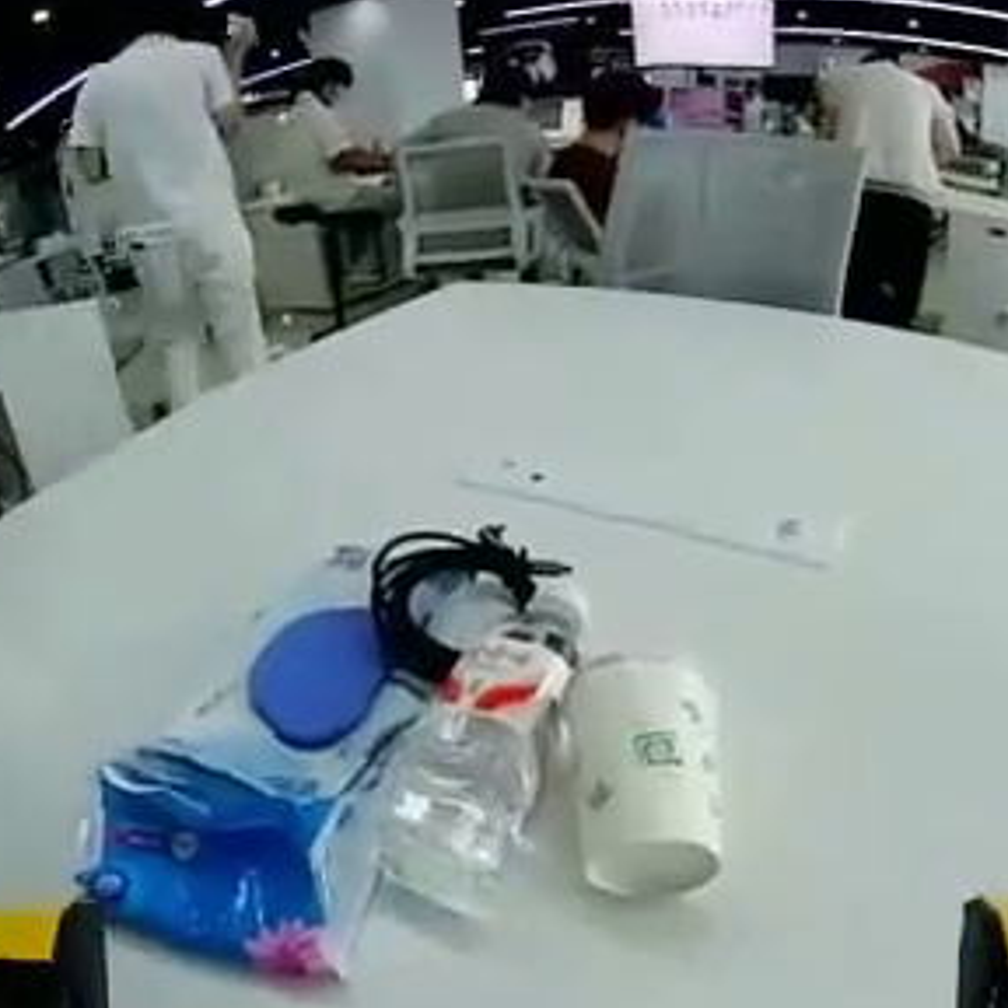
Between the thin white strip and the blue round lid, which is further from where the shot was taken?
the thin white strip
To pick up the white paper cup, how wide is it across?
5.7 centimetres
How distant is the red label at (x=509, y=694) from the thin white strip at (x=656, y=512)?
26.0 centimetres
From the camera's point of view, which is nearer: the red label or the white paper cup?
the white paper cup
